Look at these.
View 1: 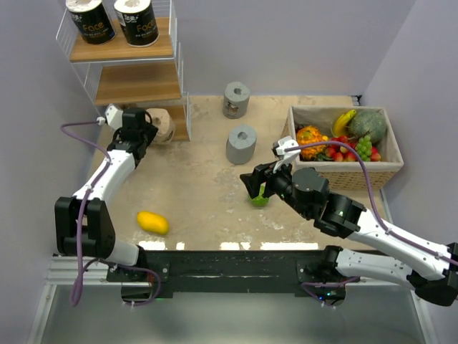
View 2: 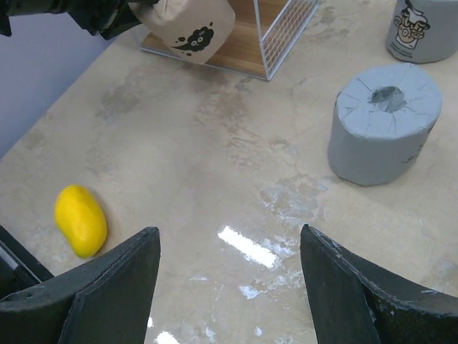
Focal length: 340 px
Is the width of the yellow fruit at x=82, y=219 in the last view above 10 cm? no
